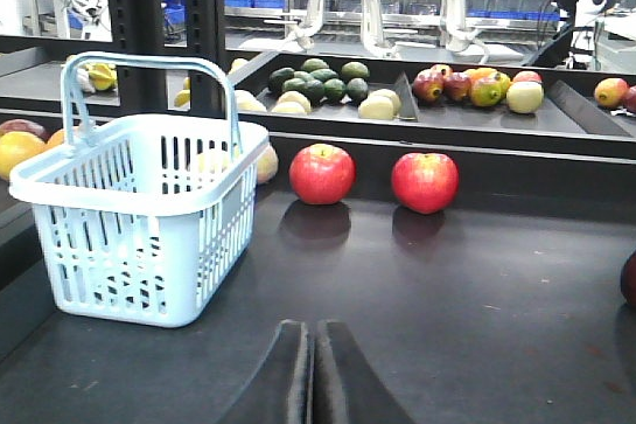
Estimate the straight-line distance from the gripper tips to the basket at pixel (141, 202).
40.1 centimeters

